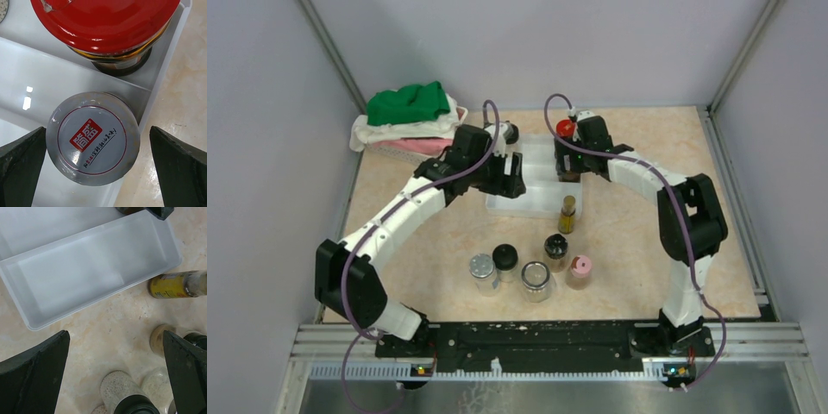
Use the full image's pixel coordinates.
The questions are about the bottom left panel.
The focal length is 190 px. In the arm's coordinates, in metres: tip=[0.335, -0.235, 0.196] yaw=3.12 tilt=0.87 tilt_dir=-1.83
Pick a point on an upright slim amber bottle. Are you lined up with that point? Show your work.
Upright slim amber bottle: at (188, 283)
Where the gripper would land if lowered straight down: (87, 318)
Gap right in the image ≈ 0.117 m
Gap up in the image ≈ 0.053 m
Image right, in the arm's axes = (cos(yaw), sin(yaw)) = (cos(3.12), sin(3.12)) = (-1.000, 0.022)
Image up, in the arm's axes = (-sin(yaw), cos(yaw)) = (-0.022, -1.000)
Move = gap right × image right + gap up × image up = 0.117 × (-1.000, 0.022) + 0.053 × (-0.022, -1.000) = (-0.118, -0.050) m
New position = tip + move = (0.335, -0.235) + (-0.118, -0.050) = (0.217, -0.285) m
Length of the move = √((-0.118)² + (-0.050)²) = 0.128 m
Lined up (within 0.02 m)? 0.128 ≥ 0.02, so no
